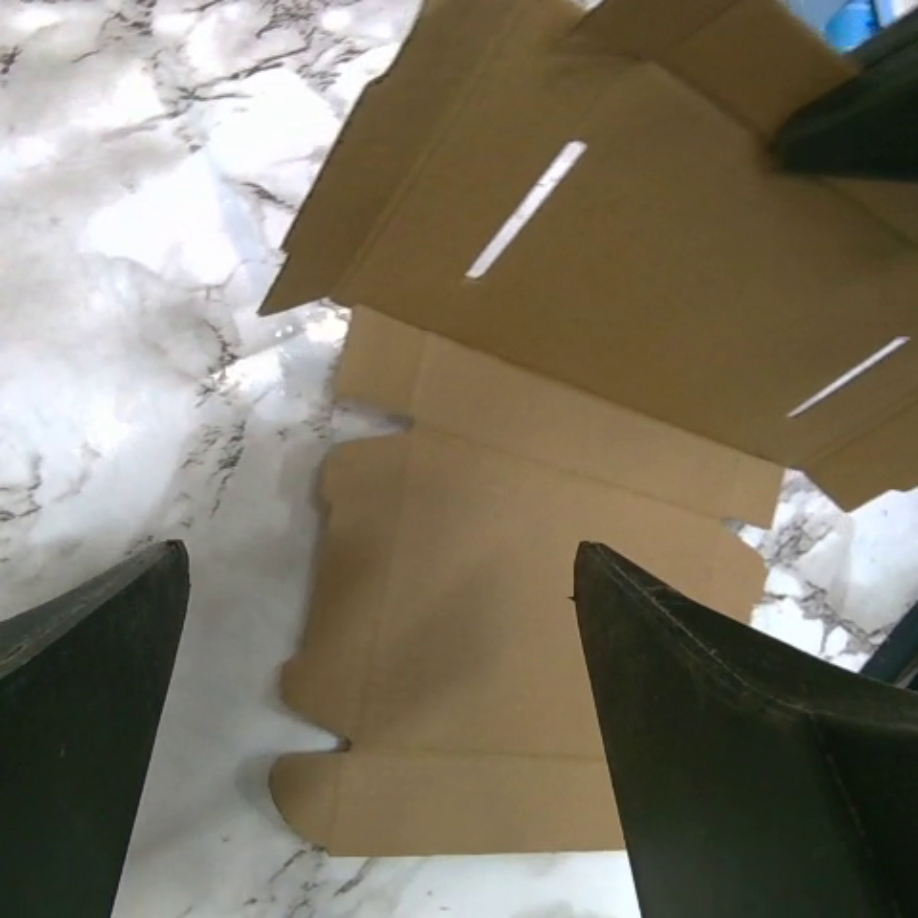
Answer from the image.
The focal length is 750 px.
1. I'm aiming for the thin brown cardboard paper box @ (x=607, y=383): left or right from here?
Right for the thin brown cardboard paper box.
2. Checking: how far is the thin brown cardboard paper box from my camera right now? In centimetres, please.
Its depth is about 22.0 centimeters.
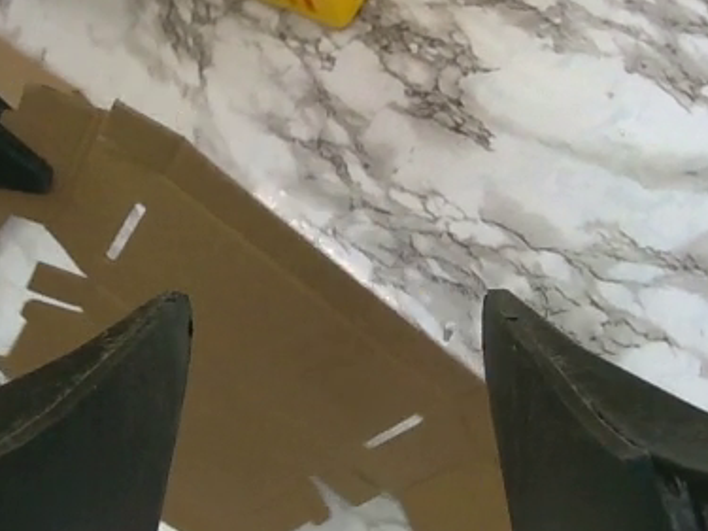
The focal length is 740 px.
3. I'm aiming for the thin brown cardboard paper box @ (x=306, y=365): left or right from here?
Left for the thin brown cardboard paper box @ (x=306, y=365).
4. Checking: how far is the thin brown cardboard paper box @ (x=306, y=365) from my camera right now? In centimetres, please.
Its depth is about 26.4 centimeters.
